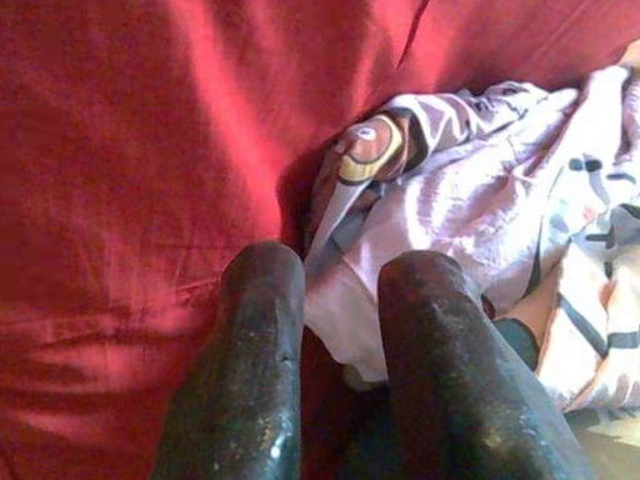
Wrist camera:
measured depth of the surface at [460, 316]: 7 centimetres
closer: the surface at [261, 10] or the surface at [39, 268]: the surface at [261, 10]
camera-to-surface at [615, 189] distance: 38 centimetres
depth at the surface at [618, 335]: 30 centimetres
